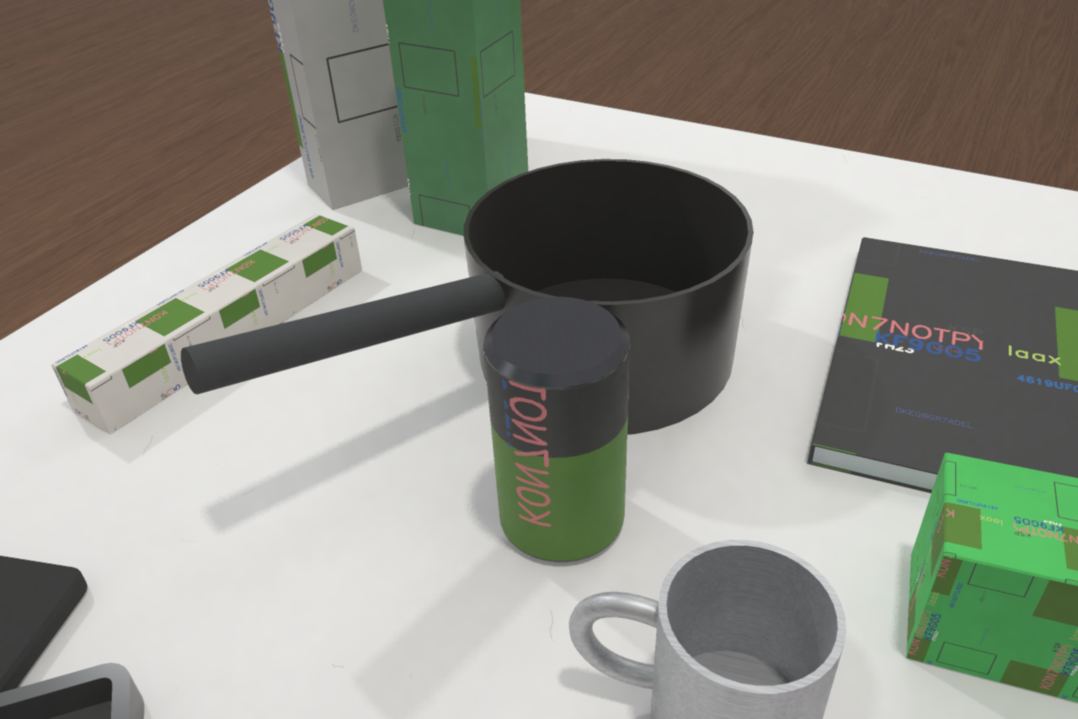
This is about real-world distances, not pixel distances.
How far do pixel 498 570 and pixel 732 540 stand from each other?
5.38 inches

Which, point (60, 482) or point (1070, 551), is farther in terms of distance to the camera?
point (60, 482)

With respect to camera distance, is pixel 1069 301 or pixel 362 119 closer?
pixel 1069 301

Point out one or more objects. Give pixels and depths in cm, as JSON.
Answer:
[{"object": "can", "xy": [559, 425], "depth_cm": 39.6}, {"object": "mug", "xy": [730, 633], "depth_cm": 40.1}]

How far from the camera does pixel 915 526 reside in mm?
468

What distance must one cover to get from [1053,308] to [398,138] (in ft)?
1.655

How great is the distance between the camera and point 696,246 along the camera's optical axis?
60.4cm

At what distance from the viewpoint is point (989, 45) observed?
2694 millimetres

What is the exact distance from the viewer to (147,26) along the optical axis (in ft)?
10.269

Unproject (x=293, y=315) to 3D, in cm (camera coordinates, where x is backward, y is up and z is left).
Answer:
(-63.9, 3.1, 17.3)

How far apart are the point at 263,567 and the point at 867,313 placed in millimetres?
400

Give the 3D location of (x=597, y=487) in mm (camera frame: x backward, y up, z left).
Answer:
(-426, -60, -28)

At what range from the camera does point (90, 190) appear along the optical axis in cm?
216.3

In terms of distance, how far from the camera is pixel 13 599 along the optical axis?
1.436 ft

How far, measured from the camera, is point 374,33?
699 millimetres

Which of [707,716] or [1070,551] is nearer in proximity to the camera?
[707,716]

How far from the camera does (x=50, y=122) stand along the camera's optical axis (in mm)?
2498

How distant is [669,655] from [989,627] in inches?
5.79
